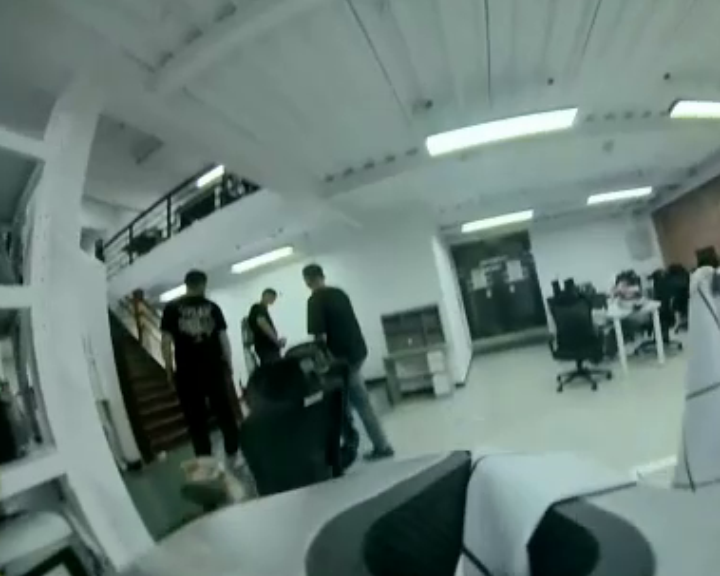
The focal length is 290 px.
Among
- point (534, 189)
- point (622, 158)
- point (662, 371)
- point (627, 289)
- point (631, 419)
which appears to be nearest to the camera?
point (631, 419)

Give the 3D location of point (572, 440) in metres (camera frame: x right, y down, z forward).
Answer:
(1.467, 1.133, 1.511)

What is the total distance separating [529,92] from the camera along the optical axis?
1.831 m

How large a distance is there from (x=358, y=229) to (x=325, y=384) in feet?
11.675

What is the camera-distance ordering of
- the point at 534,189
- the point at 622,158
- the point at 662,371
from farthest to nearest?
1. the point at 534,189
2. the point at 622,158
3. the point at 662,371

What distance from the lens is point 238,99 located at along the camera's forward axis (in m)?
1.886

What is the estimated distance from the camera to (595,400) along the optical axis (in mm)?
1896

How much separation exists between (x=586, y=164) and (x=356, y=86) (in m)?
3.236

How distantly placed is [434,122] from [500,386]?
123.37 inches

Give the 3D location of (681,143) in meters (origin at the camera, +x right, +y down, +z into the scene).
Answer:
(3.974, -2.146, 2.015)

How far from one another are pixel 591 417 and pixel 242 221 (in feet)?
15.043

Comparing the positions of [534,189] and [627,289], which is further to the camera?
[534,189]

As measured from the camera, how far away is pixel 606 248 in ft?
11.058

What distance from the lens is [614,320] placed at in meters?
2.153

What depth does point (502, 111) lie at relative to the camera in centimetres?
210.2

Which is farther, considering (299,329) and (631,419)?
(299,329)

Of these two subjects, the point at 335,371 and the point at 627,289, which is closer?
the point at 335,371

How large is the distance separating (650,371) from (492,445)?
2019mm

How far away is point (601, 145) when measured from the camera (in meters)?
2.455

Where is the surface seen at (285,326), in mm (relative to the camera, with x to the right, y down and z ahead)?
(-1192, 590, 4760)

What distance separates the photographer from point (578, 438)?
4.906 ft

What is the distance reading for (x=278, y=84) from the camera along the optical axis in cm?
180.2

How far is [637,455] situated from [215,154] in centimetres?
349.2
